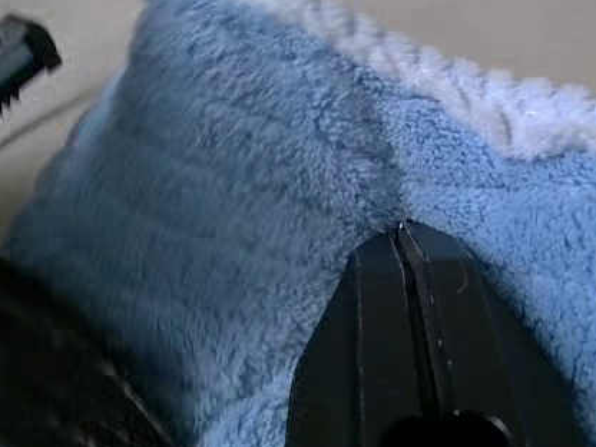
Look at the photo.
Tell me which of point column 540, row 0 and point column 90, row 188 sits nearer to the lens. Answer: Point column 90, row 188.
